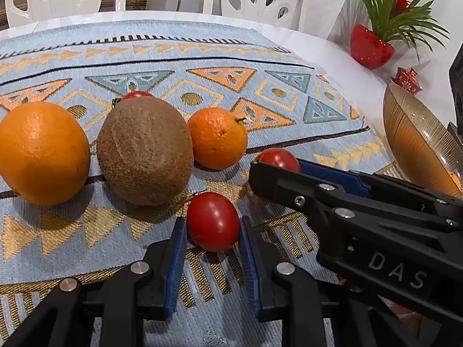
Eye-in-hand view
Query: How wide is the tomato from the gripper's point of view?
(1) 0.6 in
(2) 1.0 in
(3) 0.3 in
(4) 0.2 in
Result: (2) 1.0 in
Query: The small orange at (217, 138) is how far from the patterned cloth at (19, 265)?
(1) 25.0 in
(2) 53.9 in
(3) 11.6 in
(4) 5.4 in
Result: (4) 5.4 in
